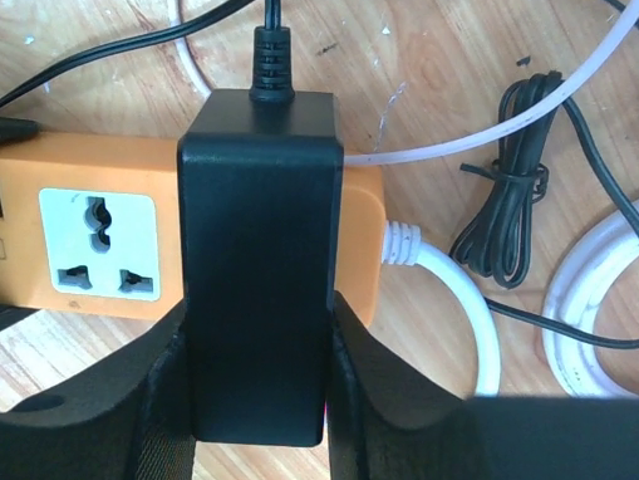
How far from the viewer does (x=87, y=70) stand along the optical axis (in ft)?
0.53

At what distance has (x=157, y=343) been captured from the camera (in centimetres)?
9.8

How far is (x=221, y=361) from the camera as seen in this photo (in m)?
0.09

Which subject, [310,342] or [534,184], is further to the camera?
[534,184]

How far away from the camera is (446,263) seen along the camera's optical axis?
17.1 cm

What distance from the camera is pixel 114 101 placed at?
16.6 cm

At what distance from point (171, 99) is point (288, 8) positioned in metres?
0.04

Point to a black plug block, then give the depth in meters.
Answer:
(263, 244), 0.101 meters

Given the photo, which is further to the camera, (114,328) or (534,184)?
(114,328)

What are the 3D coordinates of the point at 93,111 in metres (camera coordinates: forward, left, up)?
(0.168, 0.072, 0.041)

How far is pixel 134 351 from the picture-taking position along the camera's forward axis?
0.10m

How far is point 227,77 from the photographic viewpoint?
0.528 feet

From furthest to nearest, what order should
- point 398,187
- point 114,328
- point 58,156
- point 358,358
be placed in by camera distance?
point 114,328, point 398,187, point 58,156, point 358,358

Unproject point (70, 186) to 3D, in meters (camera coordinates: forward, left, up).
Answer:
(0.145, 0.069, 0.015)

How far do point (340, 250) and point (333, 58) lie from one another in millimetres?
56

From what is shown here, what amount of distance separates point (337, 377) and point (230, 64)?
108 millimetres

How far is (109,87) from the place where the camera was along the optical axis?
16.4 cm

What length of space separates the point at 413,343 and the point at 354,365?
112mm
